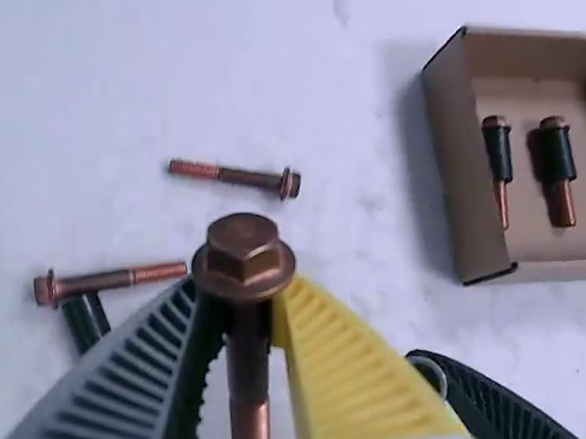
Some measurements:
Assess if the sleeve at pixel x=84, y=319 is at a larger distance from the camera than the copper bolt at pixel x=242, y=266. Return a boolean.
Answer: true
